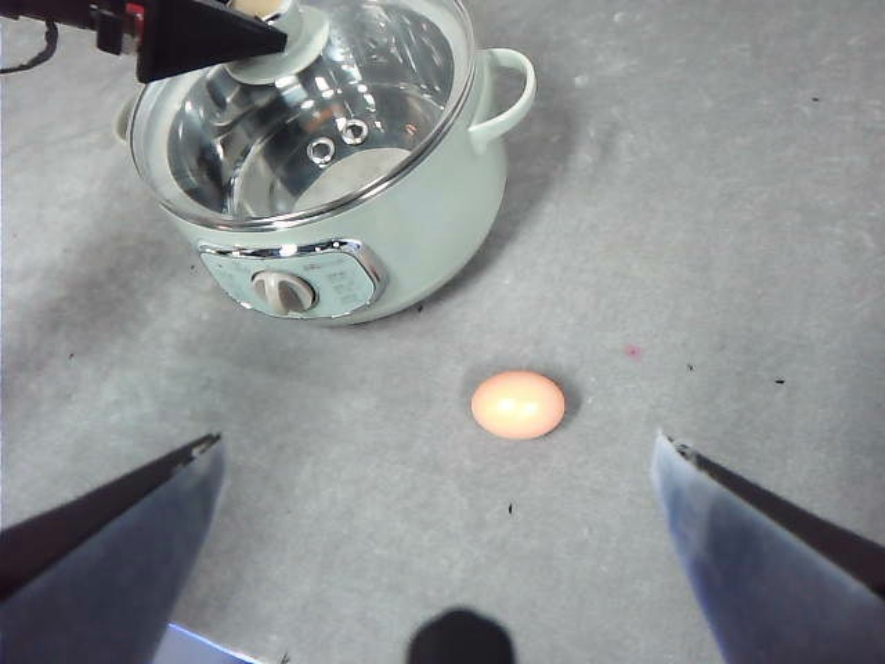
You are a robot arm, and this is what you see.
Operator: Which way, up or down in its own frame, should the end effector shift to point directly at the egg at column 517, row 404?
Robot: Go down.
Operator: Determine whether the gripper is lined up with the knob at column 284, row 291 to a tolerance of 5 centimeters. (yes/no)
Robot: no
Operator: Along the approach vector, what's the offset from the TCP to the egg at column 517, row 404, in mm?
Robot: It's 234 millimeters.
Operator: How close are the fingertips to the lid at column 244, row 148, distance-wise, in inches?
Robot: Close to 16 inches.
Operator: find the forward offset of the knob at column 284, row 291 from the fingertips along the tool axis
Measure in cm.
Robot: 27 centimeters from the fingertips.
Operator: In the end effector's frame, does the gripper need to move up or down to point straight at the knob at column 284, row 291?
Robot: Move down.
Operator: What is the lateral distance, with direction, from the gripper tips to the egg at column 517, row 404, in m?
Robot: About 0.04 meters to the right.
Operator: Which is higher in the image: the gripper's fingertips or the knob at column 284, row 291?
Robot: The knob at column 284, row 291 is higher in the image.
